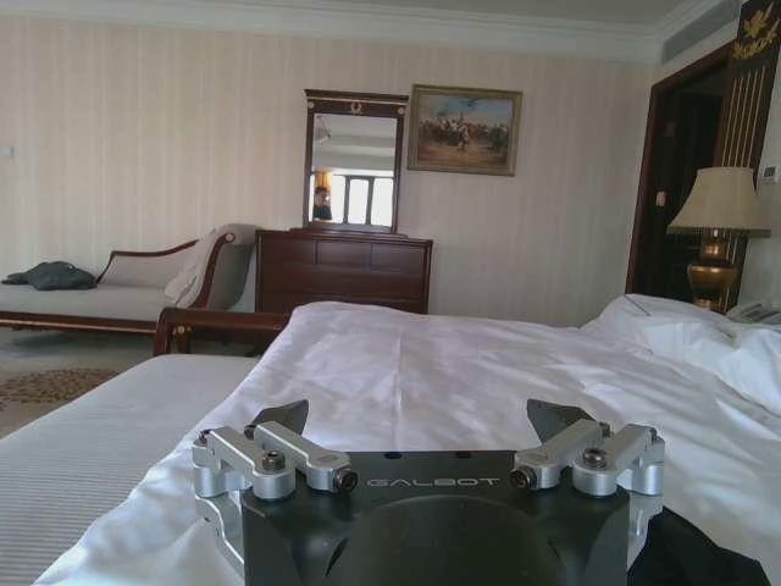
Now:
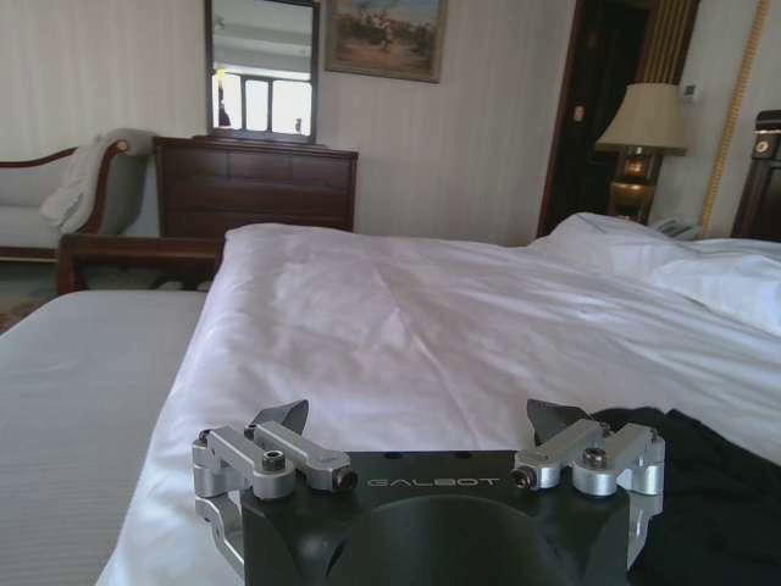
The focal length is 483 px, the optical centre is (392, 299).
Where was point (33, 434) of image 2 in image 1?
[98, 455]
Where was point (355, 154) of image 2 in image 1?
[430, 242]
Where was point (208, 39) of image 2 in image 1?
[308, 148]
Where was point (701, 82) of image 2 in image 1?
[778, 163]
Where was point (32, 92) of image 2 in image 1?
[172, 197]
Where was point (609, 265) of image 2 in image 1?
[650, 345]
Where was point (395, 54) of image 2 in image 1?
[472, 152]
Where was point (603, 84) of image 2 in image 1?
[685, 170]
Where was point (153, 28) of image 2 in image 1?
[266, 143]
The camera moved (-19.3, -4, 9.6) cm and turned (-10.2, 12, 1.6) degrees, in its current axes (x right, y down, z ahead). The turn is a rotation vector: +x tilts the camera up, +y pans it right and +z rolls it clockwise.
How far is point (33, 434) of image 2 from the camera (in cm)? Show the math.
Same point in image 1: (98, 455)
Lens distortion: small
With the camera's turn undone = (98, 455) rotated by (10.2, -12, -1.6) degrees = (-40, 392)
Shift in x = -40 - 33 = -73 px
Pixels from centre = -40 - 392 = -432 px
Depth = (focal length · move right - pixels from centre · move ahead) / shift = (483 · (-19.3) - (-432) · 9.6) / (-73) = (-9321.9 - (-4147.2)) / (-73) = -5174.7 / (-73) = 70.9 cm
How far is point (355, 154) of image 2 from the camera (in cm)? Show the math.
Same point in image 1: (430, 242)
Lens distortion: small
With the camera's turn undone = (430, 242) rotated by (10.2, -12, -1.6) degrees = (325, 151)
Shift in x = 325 - 355 = -30 px
Pixels from centre = 325 - 392 = -67 px
Depth = (focal length · move right - pixels from centre · move ahead) / shift = (483 · (-19.3) - (-67) · 9.6) / (-30) = (-9321.9 - (-643.2)) / (-30) = -8678.7 / (-30) = 289.3 cm
